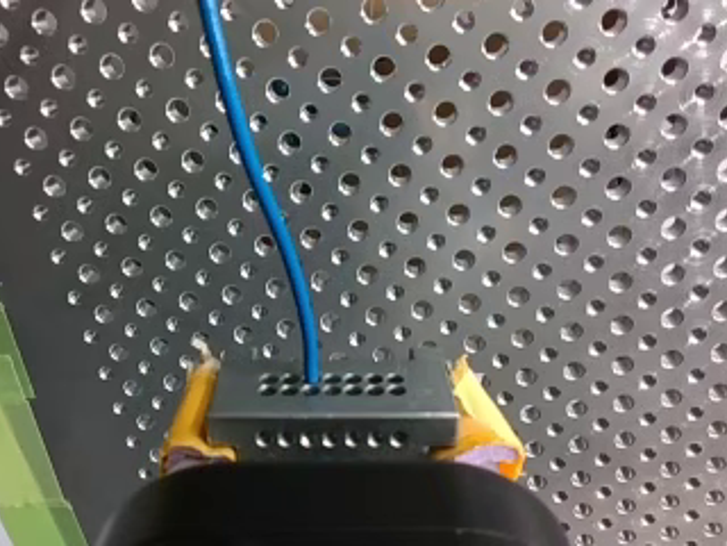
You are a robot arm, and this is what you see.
Comparing the surface at (1, 278) with the surface at (446, 396), the object at greater depth is the surface at (1, 278).
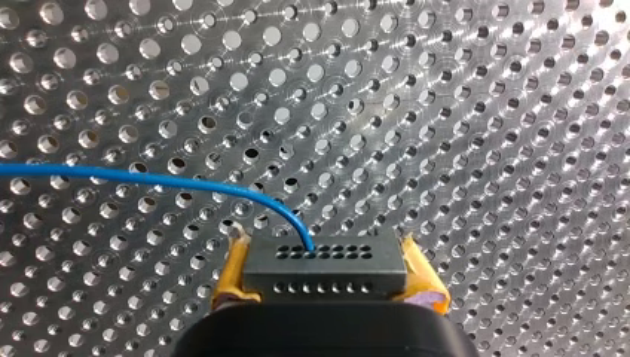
Comparing the surface at (241, 70) with the surface at (284, 243), the object at greater depth is the surface at (241, 70).
